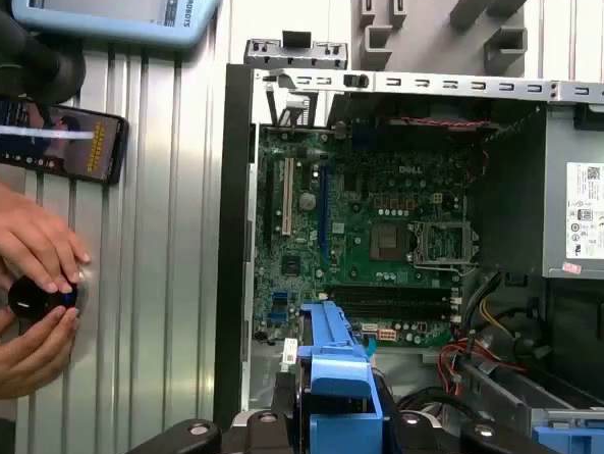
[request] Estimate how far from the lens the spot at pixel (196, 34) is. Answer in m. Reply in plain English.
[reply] Along the camera's viewing axis, the spot at pixel (196, 34) is 0.450 meters out.
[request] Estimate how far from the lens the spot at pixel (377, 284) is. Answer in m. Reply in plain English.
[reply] Along the camera's viewing axis, the spot at pixel (377, 284) is 0.463 meters out.
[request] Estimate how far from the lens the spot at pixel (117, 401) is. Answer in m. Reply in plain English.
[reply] Along the camera's viewing axis, the spot at pixel (117, 401) is 0.474 meters out.
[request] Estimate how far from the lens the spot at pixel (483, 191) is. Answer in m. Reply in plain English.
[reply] Along the camera's viewing axis, the spot at pixel (483, 191) is 0.435 meters out.
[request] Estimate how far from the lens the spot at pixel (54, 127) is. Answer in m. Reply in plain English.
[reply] Along the camera's viewing axis, the spot at pixel (54, 127) is 0.471 meters out.
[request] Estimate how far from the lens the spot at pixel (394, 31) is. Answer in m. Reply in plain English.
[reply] Along the camera's viewing axis, the spot at pixel (394, 31) is 0.477 meters out.
